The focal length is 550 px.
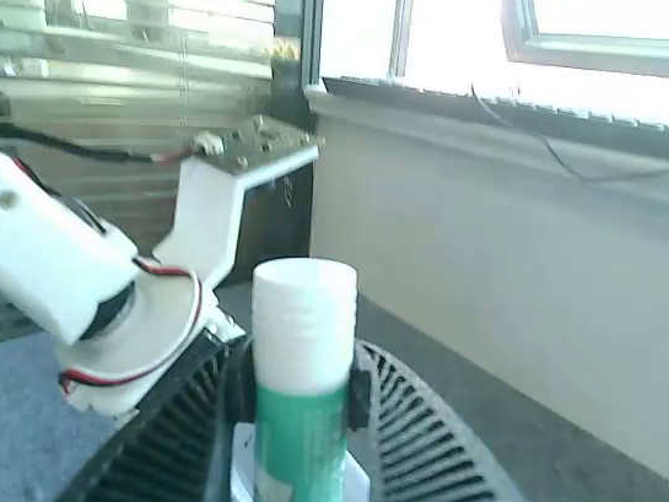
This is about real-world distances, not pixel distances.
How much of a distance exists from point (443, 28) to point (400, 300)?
0.488 meters

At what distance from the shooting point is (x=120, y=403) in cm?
17.1

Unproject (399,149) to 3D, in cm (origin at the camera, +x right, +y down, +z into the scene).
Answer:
(8.2, -12.8, 69.3)

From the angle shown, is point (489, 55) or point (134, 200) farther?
point (489, 55)

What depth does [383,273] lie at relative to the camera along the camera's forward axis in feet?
2.485

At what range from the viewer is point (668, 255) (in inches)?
18.33

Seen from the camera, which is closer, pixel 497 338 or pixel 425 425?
pixel 425 425

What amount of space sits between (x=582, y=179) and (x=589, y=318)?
137 mm

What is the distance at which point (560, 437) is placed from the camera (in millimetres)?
538

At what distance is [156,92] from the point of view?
70.5cm

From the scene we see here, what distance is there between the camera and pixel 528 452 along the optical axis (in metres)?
0.515

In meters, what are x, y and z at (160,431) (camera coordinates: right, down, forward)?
(-0.030, 0.031, 0.096)

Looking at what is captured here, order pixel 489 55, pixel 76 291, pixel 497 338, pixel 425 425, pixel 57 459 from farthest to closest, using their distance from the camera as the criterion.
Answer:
pixel 489 55 → pixel 497 338 → pixel 57 459 → pixel 76 291 → pixel 425 425

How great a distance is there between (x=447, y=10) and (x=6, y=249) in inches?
36.52

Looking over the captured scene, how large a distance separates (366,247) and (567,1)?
1.891 ft

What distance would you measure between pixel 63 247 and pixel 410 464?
10.8cm

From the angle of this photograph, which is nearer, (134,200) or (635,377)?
(635,377)

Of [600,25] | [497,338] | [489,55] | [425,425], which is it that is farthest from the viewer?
[489,55]

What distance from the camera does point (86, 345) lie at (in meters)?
0.177

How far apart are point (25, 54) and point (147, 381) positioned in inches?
22.94

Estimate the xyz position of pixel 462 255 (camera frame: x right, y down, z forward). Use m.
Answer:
(0.148, 0.006, 0.643)

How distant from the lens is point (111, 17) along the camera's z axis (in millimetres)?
653

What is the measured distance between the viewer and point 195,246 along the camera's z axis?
196mm
